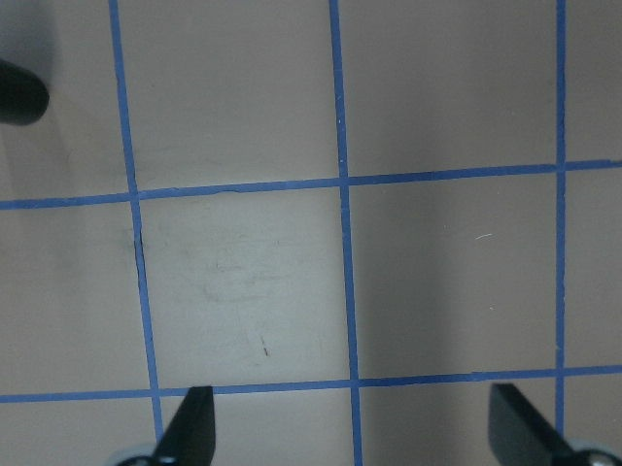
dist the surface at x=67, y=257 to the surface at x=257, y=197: 0.235 m
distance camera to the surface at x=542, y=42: 0.484 m
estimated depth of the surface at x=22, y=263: 0.529 m
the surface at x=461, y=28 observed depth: 0.485 m
